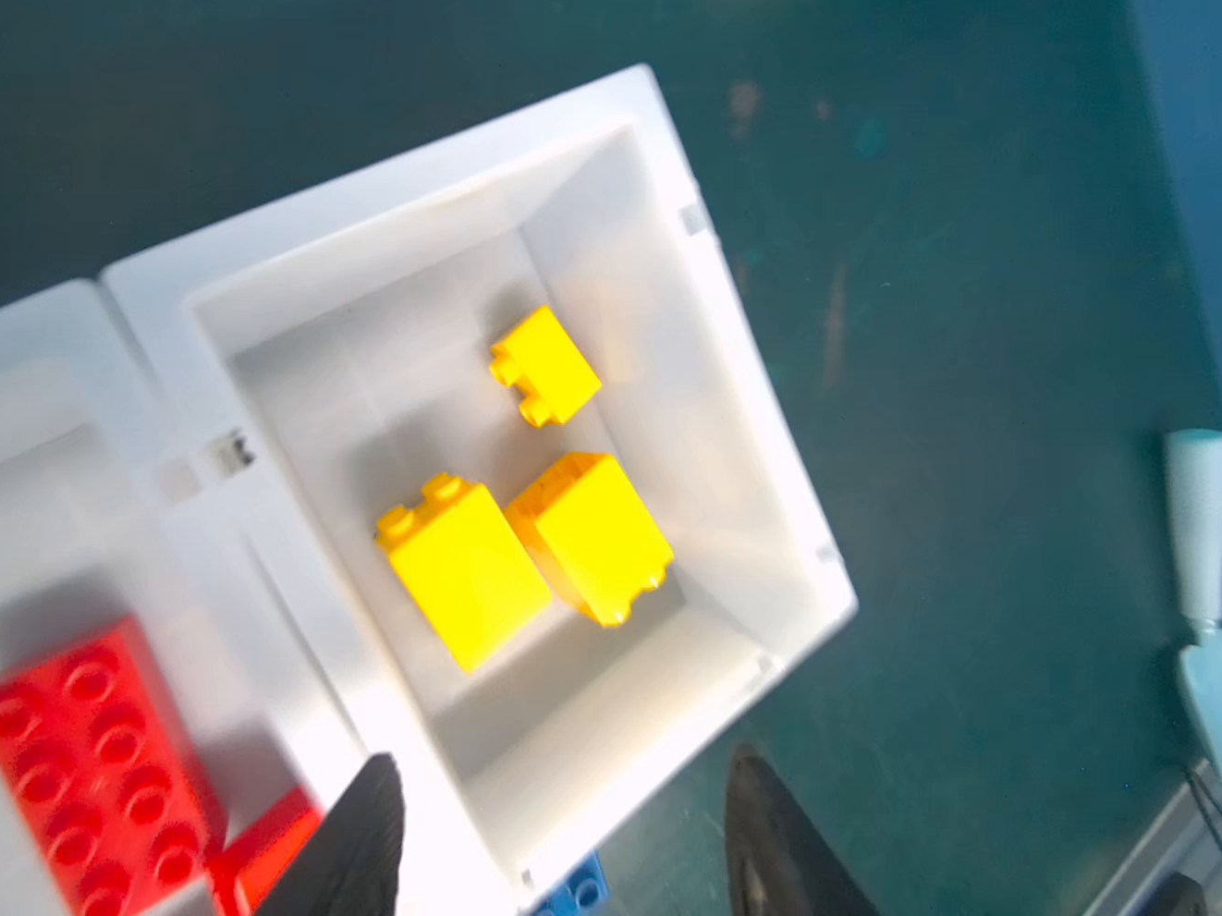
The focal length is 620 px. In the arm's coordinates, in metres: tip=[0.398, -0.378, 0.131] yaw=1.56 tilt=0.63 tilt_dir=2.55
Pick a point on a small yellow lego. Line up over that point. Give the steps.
Small yellow lego: at (458, 559)
Where the gripper would land: (445, 610)
Gap right in the image ≈ 0.004 m
Gap up in the image ≈ 0.013 m
Image right, in the arm's axes = (cos(yaw), sin(yaw)) = (cos(1.56), sin(1.56)) = (0.011, 1.000)
Image up, in the arm's axes = (-sin(yaw), cos(yaw)) = (-1.000, 0.011)
Move = gap right × image right + gap up × image up = 0.004 × (0.011, 1.000) + 0.013 × (-1.000, 0.011) = (-0.013, 0.004) m
New position = tip + move = (0.398, -0.378) + (-0.013, 0.004) = (0.385, -0.374) m
Distance to move = √((-0.013)² + 0.004²) = 0.014 m
Already lined up (within 0.02 m)? 0.014 < 0.02, so yes
